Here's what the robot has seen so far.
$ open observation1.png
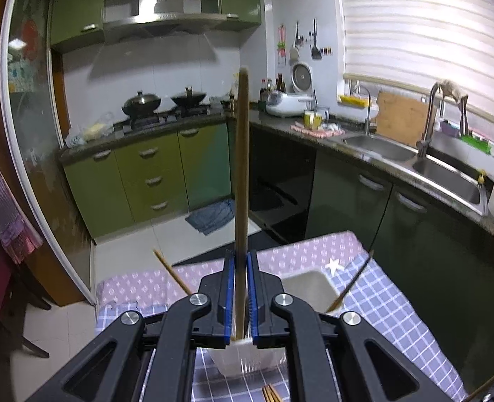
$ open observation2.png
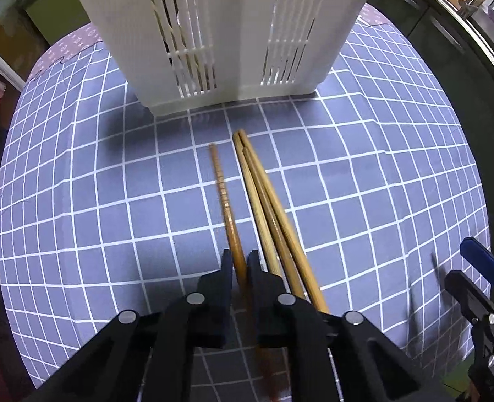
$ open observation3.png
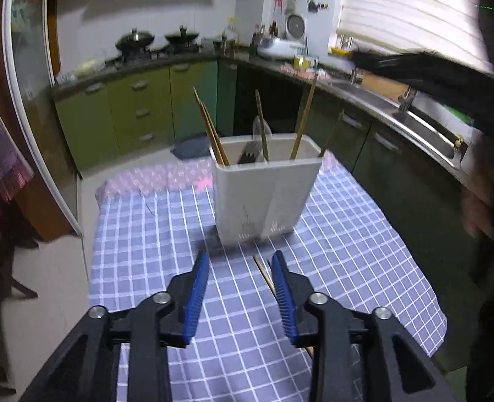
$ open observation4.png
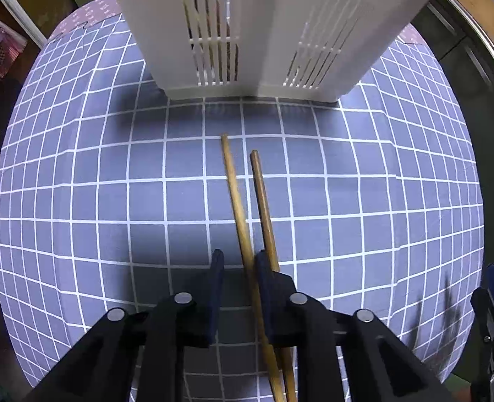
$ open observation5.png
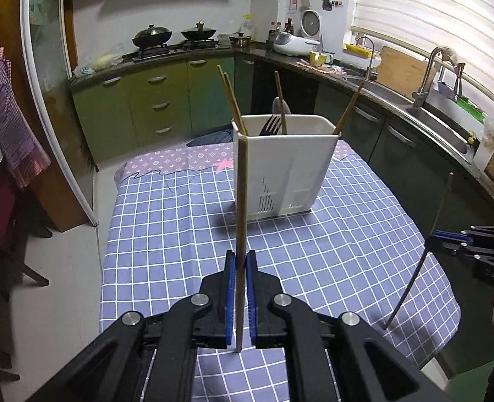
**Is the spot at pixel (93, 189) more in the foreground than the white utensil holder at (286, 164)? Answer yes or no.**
no

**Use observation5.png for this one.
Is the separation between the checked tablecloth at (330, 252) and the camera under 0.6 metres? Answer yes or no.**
yes

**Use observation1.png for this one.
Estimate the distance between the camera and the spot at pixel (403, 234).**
0.66 metres

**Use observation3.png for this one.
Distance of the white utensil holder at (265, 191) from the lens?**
0.28 metres

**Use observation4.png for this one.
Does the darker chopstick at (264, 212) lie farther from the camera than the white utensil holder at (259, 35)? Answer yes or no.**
yes

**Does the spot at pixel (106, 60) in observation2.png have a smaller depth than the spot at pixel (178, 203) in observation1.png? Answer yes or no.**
yes

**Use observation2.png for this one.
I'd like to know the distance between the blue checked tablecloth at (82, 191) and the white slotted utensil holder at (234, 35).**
0.15 metres

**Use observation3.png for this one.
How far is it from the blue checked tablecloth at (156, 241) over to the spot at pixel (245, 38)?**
2.14 metres

